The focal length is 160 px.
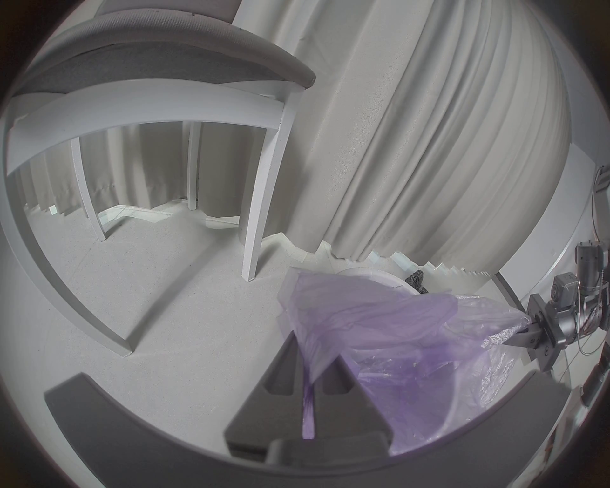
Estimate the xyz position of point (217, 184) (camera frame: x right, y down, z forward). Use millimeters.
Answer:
(-268, -183, 450)

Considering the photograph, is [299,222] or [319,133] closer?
[319,133]

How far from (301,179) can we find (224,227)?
313mm

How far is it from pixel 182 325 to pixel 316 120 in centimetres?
56.5

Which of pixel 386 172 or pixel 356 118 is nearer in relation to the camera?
pixel 356 118

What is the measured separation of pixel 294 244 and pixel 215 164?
0.35 m

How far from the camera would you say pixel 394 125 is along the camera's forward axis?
34.6 cm

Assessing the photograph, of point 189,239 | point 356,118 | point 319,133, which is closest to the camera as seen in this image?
point 356,118

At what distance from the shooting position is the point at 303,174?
45.0 centimetres

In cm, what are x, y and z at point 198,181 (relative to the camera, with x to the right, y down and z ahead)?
(-35.1, -20.9, 46.5)

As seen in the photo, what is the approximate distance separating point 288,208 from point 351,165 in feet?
0.76

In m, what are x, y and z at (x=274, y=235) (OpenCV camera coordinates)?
(-0.115, -0.036, 0.603)

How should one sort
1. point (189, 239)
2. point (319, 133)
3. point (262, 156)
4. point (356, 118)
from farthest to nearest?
point (189, 239) > point (319, 133) > point (356, 118) > point (262, 156)

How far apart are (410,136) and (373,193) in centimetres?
18.2

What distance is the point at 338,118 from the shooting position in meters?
0.34

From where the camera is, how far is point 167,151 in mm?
381

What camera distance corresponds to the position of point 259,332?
33.5 cm

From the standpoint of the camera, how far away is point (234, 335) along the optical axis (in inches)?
12.25

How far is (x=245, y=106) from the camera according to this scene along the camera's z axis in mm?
141

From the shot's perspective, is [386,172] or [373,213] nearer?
[386,172]

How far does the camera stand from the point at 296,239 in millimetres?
544

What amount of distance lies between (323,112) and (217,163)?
322 millimetres

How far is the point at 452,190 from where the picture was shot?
1.788 feet
